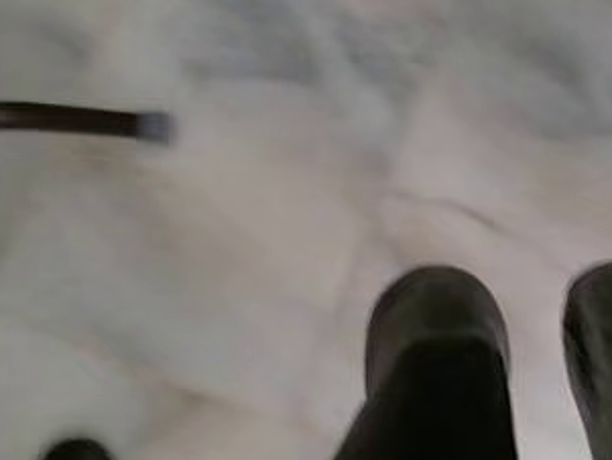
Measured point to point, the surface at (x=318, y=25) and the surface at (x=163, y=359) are 29.8 centimetres apart.
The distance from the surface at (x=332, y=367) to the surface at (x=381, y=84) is 23.2 centimetres.
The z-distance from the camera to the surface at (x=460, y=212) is 64.8 centimetres.
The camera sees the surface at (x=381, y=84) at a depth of 67.8 centimetres.
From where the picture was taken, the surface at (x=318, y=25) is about 69.8 centimetres away.
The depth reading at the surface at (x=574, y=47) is 66.0 centimetres.
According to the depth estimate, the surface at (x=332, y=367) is 64.2 centimetres from the camera.
